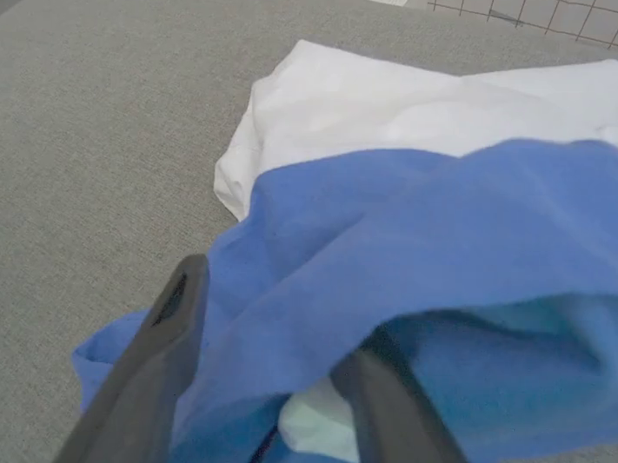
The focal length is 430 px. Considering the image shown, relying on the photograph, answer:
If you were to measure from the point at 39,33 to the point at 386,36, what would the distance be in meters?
0.327

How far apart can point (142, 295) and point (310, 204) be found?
0.115 metres

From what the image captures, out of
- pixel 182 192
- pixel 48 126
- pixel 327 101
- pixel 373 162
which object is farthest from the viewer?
pixel 48 126

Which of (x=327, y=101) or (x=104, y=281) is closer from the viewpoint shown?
(x=327, y=101)

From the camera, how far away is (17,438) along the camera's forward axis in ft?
0.600

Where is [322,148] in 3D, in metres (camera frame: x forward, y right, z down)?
(0.165, 0.005, -0.032)

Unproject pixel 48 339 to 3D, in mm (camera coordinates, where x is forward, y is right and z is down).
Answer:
(205, -134, 56)

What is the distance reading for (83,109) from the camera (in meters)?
0.300

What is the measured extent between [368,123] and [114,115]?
205 millimetres

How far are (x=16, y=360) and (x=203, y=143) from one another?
0.162 m

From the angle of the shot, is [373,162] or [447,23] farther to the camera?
[447,23]

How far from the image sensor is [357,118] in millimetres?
176

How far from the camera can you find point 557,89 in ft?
0.666

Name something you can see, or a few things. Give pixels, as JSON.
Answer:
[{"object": "sleeve", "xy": [438, 248]}]

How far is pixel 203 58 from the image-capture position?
32.3 cm

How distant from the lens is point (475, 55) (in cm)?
30.7

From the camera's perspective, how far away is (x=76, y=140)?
11.07 inches

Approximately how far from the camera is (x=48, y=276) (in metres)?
0.223
